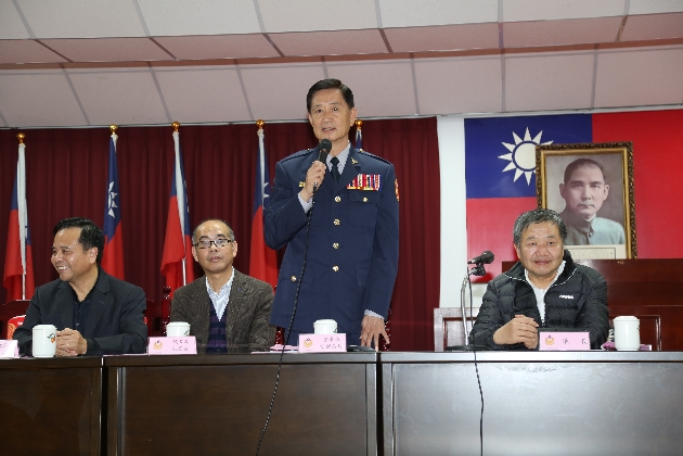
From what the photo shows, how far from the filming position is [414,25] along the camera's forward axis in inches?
162

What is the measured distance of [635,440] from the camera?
193 cm

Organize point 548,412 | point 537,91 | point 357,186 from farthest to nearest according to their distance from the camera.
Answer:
point 537,91
point 357,186
point 548,412

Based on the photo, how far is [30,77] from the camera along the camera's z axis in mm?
5391

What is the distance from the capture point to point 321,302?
2506 millimetres

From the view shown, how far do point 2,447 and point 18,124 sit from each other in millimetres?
4000

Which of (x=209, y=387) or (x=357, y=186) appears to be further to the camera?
(x=357, y=186)

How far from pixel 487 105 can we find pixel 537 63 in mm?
408

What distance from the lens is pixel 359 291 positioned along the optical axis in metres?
2.54

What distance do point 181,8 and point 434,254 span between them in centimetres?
218

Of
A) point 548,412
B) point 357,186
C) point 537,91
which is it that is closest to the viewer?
point 548,412

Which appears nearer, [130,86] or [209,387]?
[209,387]

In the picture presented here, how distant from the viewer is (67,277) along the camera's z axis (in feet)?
9.76

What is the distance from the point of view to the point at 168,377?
6.79 ft

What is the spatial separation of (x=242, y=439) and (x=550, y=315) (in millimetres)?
1186

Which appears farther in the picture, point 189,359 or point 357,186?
point 357,186

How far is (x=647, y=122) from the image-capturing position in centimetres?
519

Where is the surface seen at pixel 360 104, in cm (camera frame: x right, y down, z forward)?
(12, -81, 530)

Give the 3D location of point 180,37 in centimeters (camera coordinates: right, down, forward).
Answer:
(-85, -100, 427)

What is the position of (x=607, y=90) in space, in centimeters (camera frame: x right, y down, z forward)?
(168, -87, 511)

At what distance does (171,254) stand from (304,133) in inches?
46.8

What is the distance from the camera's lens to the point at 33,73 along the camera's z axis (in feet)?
17.6

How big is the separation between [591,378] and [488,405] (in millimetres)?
258
